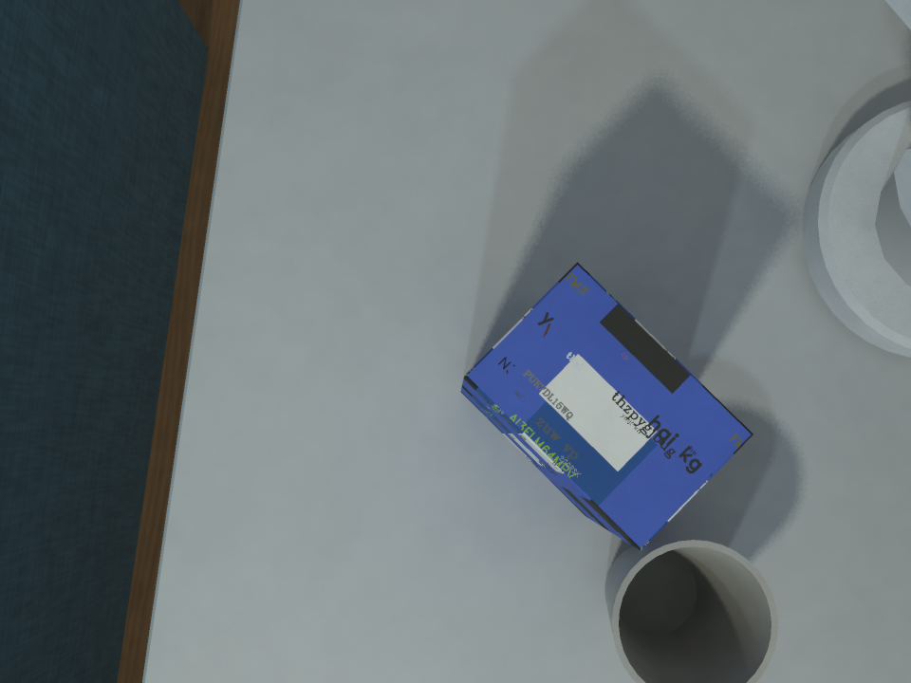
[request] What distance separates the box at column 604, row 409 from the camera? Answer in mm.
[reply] 452
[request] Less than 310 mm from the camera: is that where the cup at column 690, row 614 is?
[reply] no
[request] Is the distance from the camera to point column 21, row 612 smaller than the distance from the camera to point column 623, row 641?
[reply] no
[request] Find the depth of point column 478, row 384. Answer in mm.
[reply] 453
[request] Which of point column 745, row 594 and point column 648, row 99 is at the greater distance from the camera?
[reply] point column 648, row 99
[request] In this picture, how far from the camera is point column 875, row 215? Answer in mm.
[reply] 611
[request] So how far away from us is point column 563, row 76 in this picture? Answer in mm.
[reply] 652
